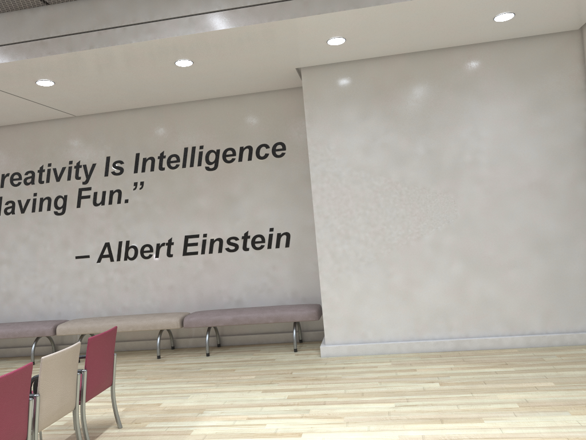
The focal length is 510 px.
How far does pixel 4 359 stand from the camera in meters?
7.57

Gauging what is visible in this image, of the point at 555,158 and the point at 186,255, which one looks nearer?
the point at 555,158

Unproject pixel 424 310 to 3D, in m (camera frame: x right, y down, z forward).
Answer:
(1.55, 1.06, 5.98)

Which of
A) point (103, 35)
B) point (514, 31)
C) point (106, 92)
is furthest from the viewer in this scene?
point (106, 92)

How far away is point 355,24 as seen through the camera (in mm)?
4929

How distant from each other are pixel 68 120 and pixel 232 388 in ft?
15.9

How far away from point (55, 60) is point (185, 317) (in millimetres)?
3479

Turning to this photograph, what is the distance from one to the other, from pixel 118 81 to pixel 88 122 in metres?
1.79

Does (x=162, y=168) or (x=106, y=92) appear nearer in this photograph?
(x=106, y=92)

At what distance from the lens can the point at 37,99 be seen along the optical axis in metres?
6.48

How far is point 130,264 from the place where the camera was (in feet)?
24.5

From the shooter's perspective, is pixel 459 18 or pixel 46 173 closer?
pixel 459 18

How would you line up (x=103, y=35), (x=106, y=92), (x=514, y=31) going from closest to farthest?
(x=103, y=35)
(x=514, y=31)
(x=106, y=92)

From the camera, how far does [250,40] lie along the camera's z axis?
5.10 meters

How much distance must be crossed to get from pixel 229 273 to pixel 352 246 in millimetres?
2027

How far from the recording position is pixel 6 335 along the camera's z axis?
713cm

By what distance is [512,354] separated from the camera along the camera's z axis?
5548 millimetres

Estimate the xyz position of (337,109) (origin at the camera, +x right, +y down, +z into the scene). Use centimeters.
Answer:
(54, -133, 612)

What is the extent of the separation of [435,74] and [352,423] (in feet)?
13.1

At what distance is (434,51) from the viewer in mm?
5940

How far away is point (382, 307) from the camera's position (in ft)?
19.9

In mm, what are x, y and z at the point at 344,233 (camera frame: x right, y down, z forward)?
(618, 156, 6119)

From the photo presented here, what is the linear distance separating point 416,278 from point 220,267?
9.14 ft
